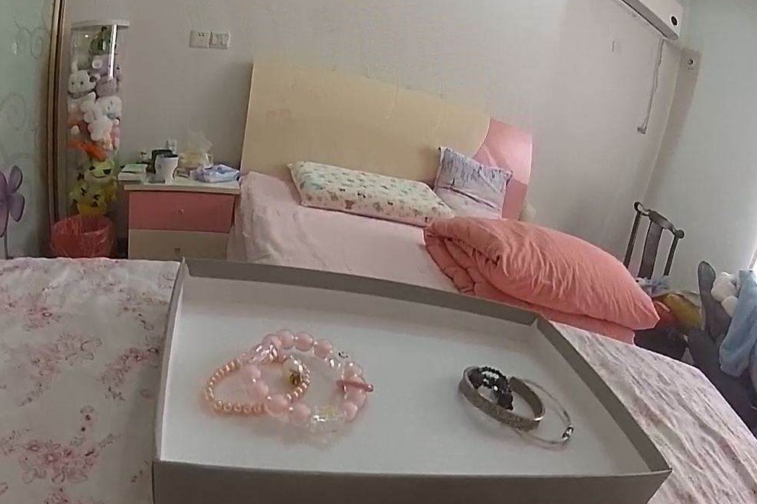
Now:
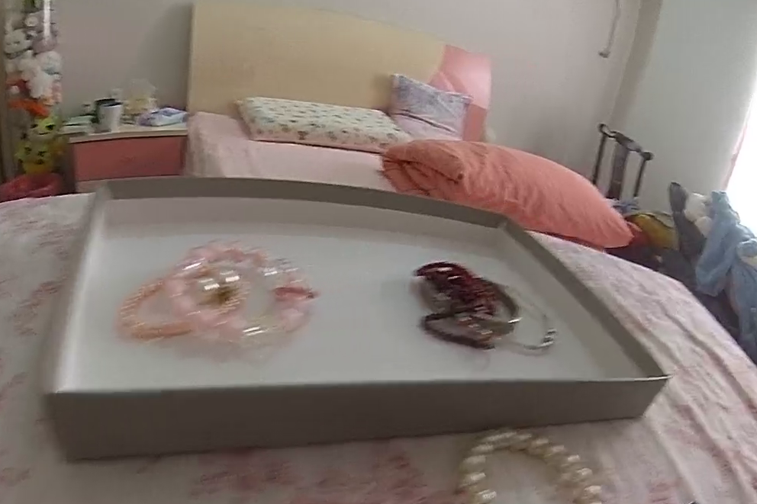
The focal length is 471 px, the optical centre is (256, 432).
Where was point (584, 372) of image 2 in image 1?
[596, 464]
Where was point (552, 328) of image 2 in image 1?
[571, 424]
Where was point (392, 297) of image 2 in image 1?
[434, 393]
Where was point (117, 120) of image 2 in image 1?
[172, 172]
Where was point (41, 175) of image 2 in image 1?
[94, 218]
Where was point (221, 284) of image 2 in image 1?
[292, 372]
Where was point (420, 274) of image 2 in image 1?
[459, 374]
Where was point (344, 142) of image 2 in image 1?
[389, 214]
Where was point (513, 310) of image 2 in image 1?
[538, 408]
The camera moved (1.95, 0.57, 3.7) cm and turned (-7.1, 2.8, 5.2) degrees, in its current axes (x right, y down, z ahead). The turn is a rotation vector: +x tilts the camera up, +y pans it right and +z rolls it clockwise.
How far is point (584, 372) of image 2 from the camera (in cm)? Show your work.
In image 1: (596, 464)
Lens distortion: too large to triangulate
Estimated depth ~ 23.9 cm
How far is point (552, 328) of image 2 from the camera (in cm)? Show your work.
In image 1: (571, 424)
Lens distortion: too large to triangulate
Estimated depth ~ 26.3 cm
